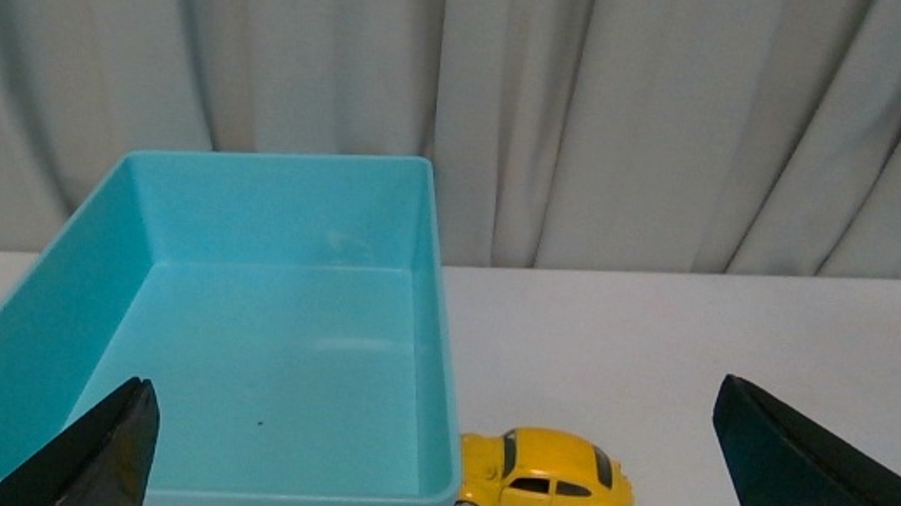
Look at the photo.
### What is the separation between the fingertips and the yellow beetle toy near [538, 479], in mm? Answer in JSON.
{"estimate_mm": 287}

